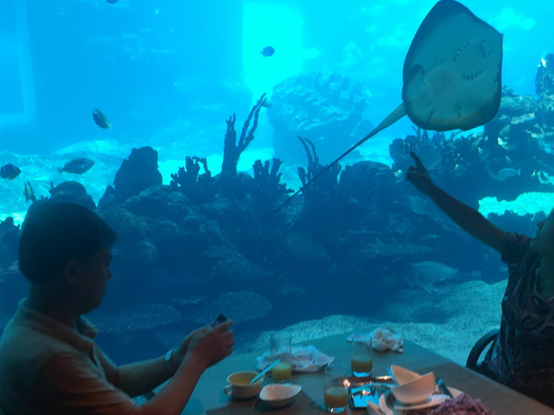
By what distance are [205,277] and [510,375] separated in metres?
5.76

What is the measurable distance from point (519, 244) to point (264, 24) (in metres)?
51.8

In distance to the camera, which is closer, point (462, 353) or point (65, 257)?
point (65, 257)

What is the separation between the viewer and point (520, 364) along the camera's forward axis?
2506mm

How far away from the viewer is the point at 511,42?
170ft

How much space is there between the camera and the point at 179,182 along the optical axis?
9.03 metres

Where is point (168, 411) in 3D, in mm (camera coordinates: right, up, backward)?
(-336, -640, -1569)

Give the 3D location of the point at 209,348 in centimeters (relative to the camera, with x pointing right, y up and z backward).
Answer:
(-24, -50, -178)

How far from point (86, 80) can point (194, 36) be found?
1345 centimetres

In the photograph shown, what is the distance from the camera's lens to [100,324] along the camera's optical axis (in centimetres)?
697

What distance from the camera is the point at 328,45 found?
1922 inches

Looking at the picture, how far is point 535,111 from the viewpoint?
11.8 meters

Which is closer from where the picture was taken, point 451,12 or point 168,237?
point 451,12

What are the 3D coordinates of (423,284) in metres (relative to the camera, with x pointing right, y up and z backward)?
(2.53, -1.32, -8.47)

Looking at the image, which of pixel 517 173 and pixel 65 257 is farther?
pixel 517 173

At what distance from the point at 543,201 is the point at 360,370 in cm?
1860

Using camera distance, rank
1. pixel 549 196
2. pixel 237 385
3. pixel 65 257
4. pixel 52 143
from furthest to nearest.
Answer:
pixel 52 143 → pixel 549 196 → pixel 237 385 → pixel 65 257

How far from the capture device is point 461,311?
7.57 meters

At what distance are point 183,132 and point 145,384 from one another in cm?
3537

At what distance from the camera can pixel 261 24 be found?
51.3m

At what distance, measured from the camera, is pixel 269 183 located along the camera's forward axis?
909 cm

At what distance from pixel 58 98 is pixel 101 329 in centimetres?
3631

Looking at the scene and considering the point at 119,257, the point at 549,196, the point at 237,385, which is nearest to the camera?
the point at 237,385
